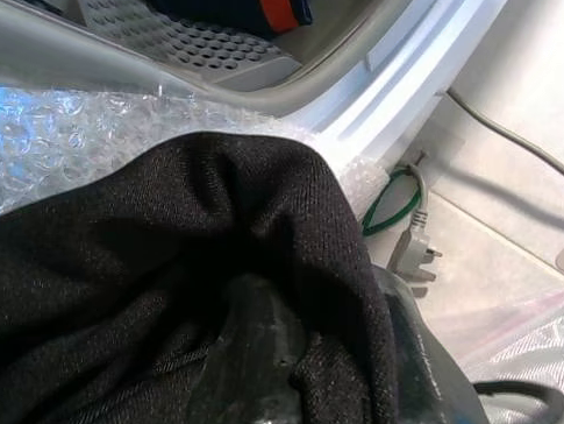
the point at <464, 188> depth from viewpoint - 47.4 cm
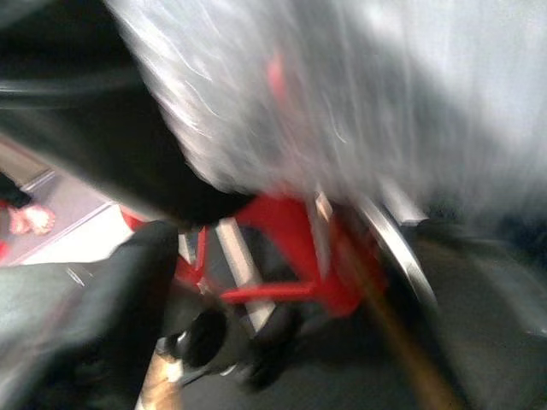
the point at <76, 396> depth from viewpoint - 6.6 cm
